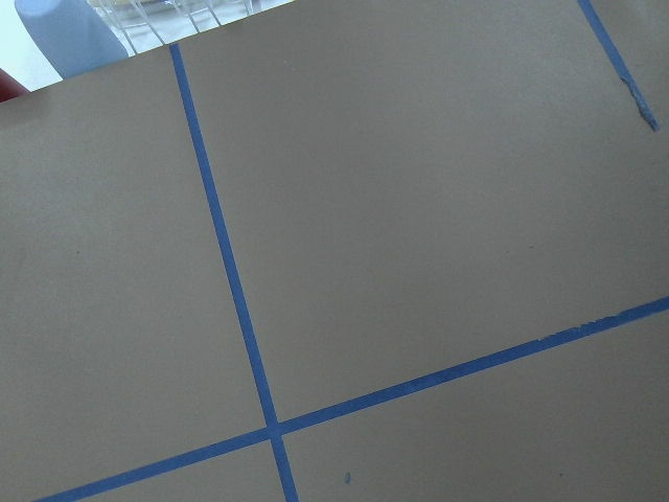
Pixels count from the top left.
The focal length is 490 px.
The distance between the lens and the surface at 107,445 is 42.0 centimetres.
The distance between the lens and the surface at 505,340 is 40.8 centimetres.
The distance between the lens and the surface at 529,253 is 42.3 centimetres.
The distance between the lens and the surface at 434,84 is 46.7 centimetres.
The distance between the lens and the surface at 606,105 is 44.6 centimetres.
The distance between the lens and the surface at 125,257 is 45.7 centimetres.
